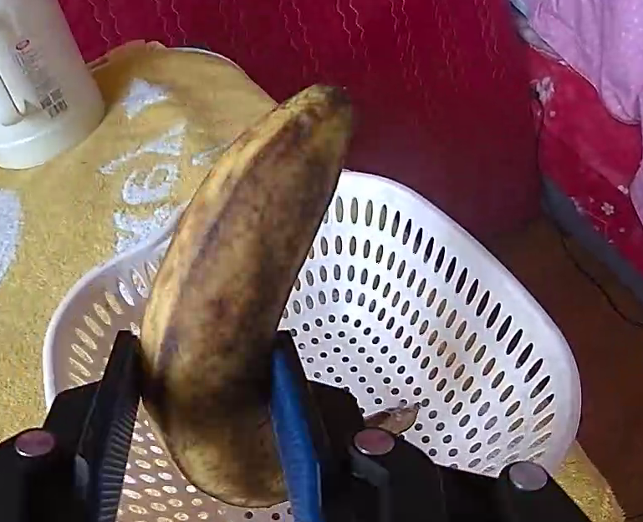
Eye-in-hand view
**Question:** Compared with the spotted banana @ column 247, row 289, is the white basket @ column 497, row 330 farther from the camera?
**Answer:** yes

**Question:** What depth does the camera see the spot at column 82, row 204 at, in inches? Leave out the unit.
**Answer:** 13.6

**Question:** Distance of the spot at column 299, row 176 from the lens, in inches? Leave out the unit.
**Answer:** 4.1

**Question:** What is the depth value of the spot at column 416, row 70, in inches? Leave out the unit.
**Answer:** 36.7

